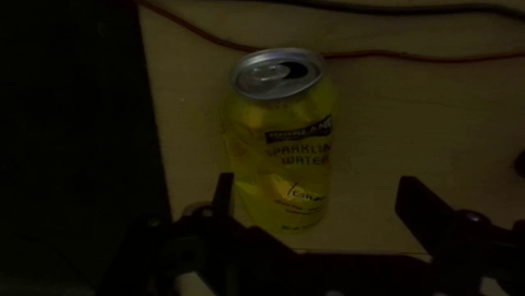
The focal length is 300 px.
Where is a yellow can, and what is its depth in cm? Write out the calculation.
Location: (279, 144)
Endpoints: (222, 136), (332, 143)
Span in pixels = sqrt((332 - 222)^2 + (143 - 136)^2) = 110 px
Physical span: about 6.6 cm
Depth = focal length * physical span / span in pixels = 300 * 6.6 / 110 = 18.0 cm
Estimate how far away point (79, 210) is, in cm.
29.3
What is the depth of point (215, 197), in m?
0.129
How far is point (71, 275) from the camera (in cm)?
38.7
